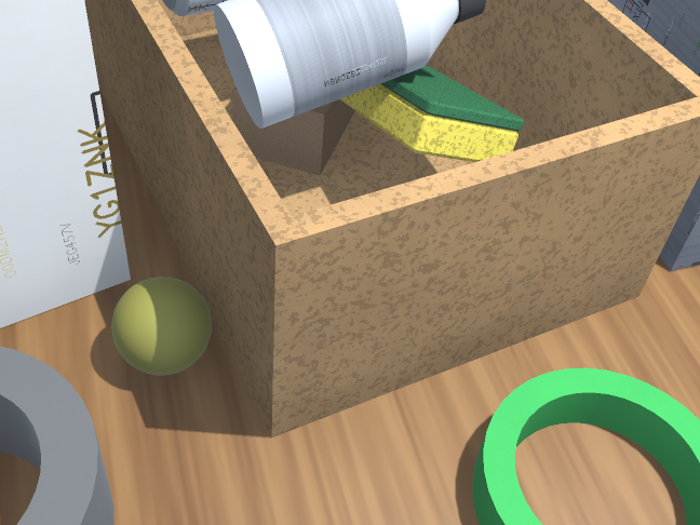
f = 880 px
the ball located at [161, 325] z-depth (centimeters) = 36.1
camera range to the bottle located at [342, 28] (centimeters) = 37.2
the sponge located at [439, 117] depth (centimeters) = 39.4
